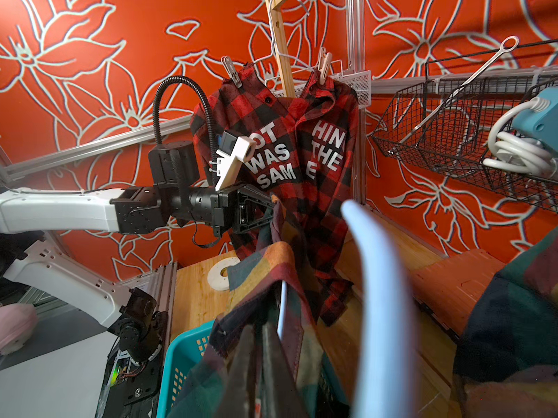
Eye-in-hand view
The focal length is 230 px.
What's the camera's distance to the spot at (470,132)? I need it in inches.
20.3 inches.

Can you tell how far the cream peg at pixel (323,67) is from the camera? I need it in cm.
49.4 centimeters.

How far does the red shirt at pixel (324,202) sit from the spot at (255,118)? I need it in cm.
25.3 centimeters.

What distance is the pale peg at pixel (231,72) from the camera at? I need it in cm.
44.8 centimeters.

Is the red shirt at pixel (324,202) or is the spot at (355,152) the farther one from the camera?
The spot at (355,152).

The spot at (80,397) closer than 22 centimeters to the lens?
No.

